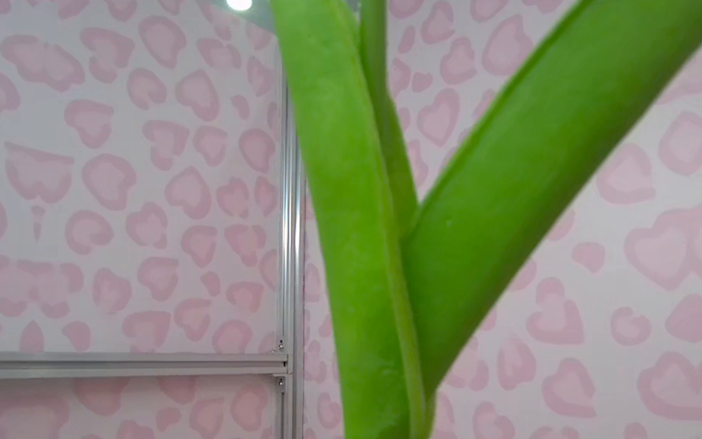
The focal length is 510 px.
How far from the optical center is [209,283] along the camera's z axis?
808 millimetres

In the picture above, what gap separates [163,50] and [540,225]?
0.852 metres

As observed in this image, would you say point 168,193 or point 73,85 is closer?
point 73,85

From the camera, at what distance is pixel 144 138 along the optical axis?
787mm

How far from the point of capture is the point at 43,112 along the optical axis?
2.307 ft

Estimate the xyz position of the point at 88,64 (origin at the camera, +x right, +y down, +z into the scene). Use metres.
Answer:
(-0.357, -0.188, 0.756)

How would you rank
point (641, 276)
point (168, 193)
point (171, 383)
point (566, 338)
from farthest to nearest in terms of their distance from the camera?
point (168, 193), point (171, 383), point (566, 338), point (641, 276)

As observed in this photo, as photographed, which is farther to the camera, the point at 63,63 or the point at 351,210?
the point at 63,63

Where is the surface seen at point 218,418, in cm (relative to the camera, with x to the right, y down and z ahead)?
(-20.7, 29.4, 77.0)

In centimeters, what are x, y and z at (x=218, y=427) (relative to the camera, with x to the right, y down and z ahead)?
(-20.7, 30.7, 76.6)

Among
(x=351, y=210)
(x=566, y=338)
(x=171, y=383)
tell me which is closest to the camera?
(x=351, y=210)

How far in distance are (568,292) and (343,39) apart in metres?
0.548

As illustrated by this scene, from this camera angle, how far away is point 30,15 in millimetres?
721

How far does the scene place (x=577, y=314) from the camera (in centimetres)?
55.4

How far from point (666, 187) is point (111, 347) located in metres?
0.697

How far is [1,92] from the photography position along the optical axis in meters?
0.675

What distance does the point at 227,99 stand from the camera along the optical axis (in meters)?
0.901

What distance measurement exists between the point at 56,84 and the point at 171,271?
0.874ft

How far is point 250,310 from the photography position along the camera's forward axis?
84.9cm

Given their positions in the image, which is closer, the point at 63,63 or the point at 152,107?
the point at 63,63

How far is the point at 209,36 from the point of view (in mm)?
902

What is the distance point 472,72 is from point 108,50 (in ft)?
1.669
